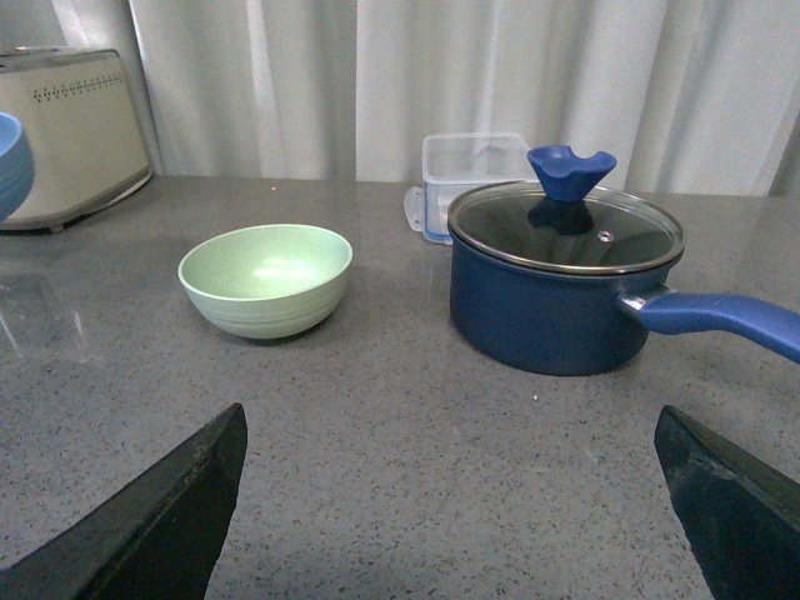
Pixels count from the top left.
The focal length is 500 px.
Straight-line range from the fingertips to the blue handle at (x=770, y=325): 224 mm.
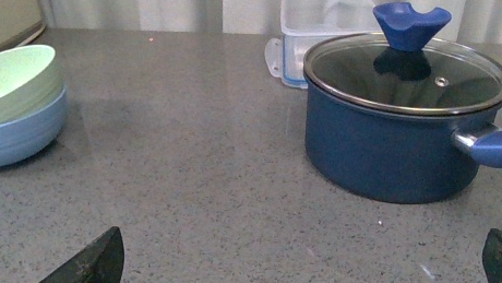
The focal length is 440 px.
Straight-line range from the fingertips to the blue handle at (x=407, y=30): 278 mm.
